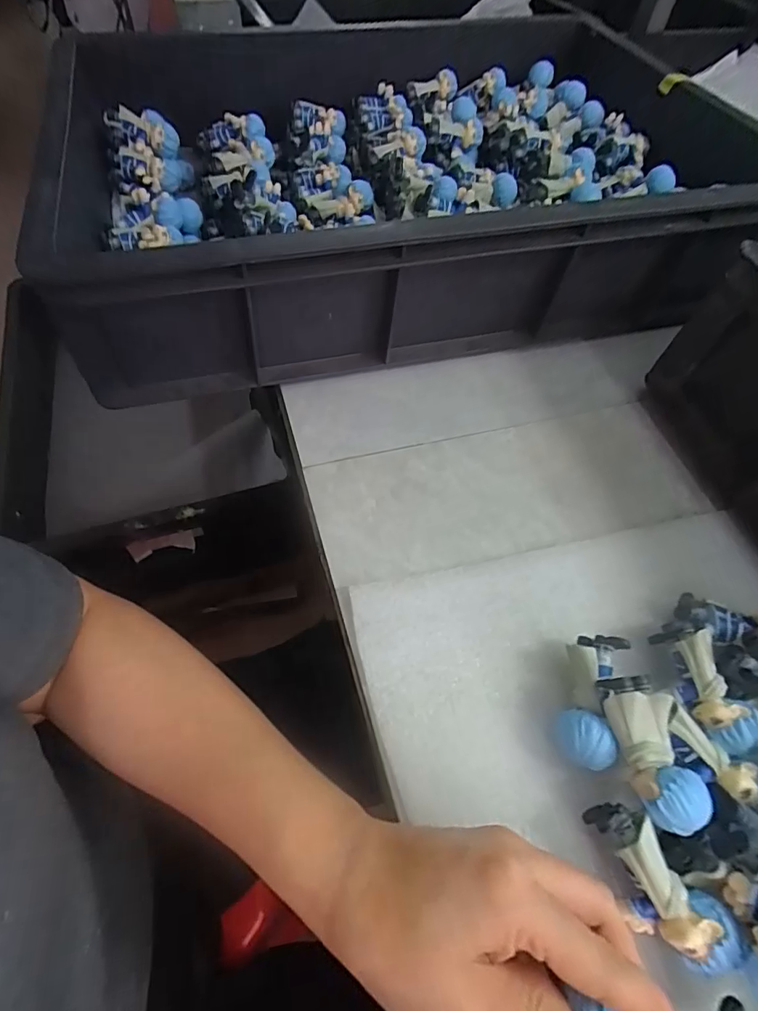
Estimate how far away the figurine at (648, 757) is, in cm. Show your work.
Endpoints: (627, 677), (690, 836)
Actual size ≈ 7.8 cm
Size in the image = √((690 − 627)² + (836 − 677)²) = 171 px
Focal length ≈ 490 px
Distance = focal length × actual size ÷ size in the image = 490 × 7.8 ÷ 171 = 22.4 cm
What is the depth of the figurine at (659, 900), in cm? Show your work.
Endpoints: (586, 810), (727, 973)
Actual size ≈ 9.2 cm
Size in the image = √((727 − 586)² + (973 − 810)²) = 216 px
Distance = focal length × actual size ÷ size in the image = 490 × 9.2 ÷ 216 = 20.9 cm
